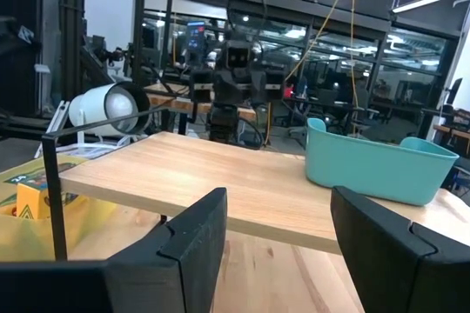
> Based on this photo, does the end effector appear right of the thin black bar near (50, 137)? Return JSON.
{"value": true}
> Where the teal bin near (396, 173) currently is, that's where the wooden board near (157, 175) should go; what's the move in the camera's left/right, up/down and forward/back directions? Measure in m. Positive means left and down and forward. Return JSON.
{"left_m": -0.238, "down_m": 0.000, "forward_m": 0.024}
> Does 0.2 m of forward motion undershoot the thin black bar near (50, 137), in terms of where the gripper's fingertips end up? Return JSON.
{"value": false}
